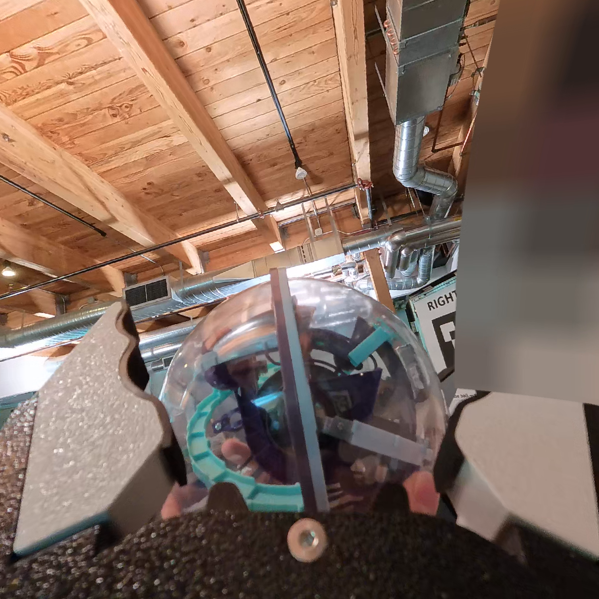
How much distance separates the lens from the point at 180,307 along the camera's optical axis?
4.393m

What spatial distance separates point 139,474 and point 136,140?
345.2 centimetres

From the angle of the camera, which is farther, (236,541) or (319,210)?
(319,210)

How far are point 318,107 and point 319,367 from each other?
3.297 m

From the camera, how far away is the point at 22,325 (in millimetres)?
5049

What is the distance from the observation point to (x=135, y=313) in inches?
168.23

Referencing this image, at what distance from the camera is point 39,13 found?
202.3 cm

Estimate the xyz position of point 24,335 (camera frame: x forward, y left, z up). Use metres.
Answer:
(4.582, 3.830, -0.536)

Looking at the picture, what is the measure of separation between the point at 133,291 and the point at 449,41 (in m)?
4.062

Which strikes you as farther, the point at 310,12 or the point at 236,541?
the point at 310,12

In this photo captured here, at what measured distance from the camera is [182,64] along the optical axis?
2.416m

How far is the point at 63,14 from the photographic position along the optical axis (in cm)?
204.3

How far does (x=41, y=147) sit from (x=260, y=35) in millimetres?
1870

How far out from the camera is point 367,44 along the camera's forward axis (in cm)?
246.7

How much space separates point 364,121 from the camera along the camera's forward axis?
8.806 ft

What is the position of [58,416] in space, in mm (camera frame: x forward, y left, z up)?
(75, 56, -28)

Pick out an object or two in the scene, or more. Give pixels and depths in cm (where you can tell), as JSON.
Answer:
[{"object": "maze ball", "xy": [302, 397], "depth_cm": 10.4}, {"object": "wooden plank ceiling", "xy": [114, 63]}, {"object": "teal ridged track", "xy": [201, 445], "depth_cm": 11.7}]
